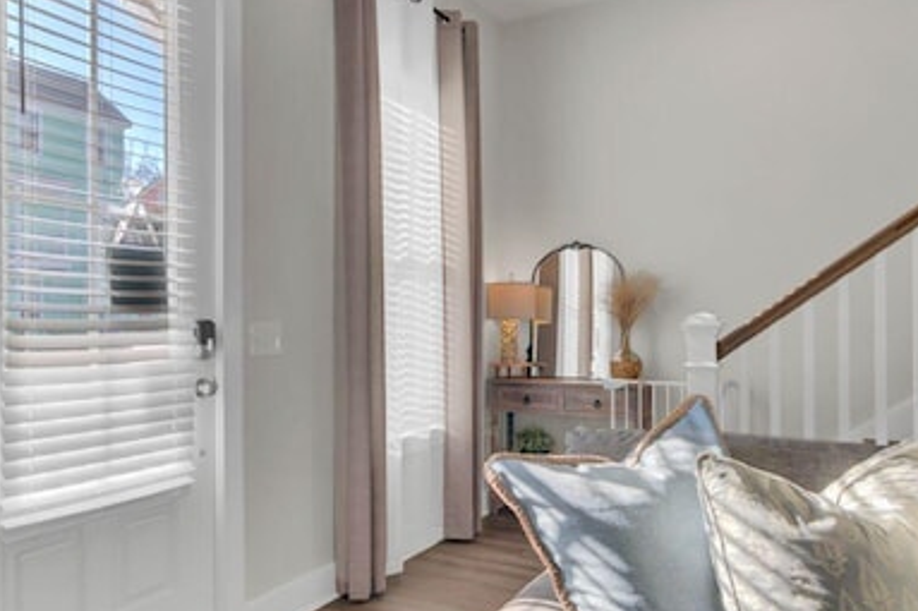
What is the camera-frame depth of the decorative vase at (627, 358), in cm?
402.0
